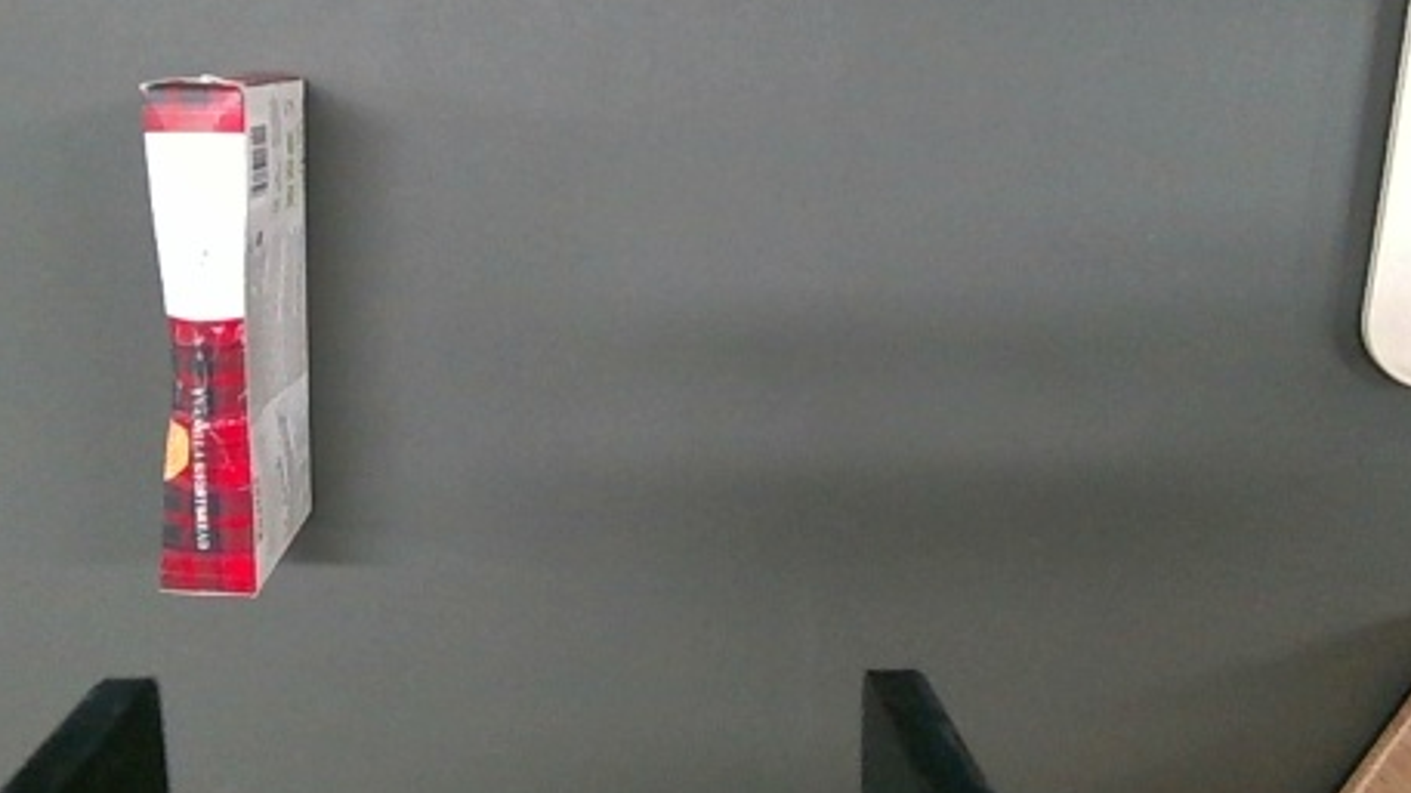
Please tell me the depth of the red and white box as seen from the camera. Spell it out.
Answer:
forty-three centimetres
